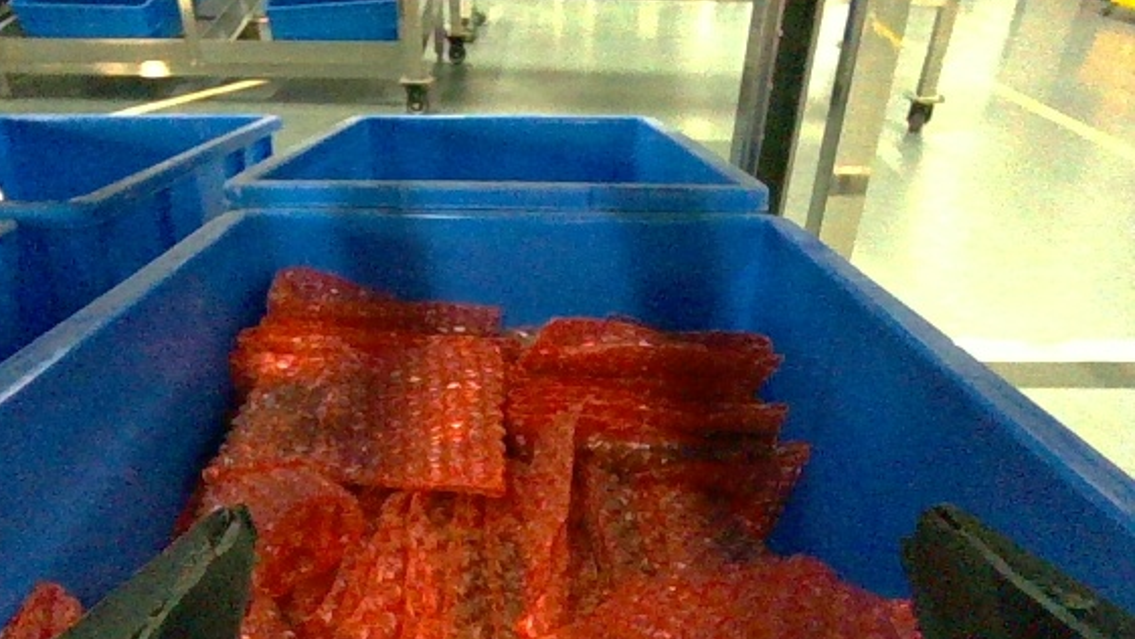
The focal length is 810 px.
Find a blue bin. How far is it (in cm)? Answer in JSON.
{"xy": [53, 472], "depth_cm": 28.3}
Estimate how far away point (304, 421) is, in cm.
39.8
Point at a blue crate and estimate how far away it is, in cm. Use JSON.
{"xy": [377, 162], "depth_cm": 91.0}
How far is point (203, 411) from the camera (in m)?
0.412
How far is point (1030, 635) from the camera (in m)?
0.080
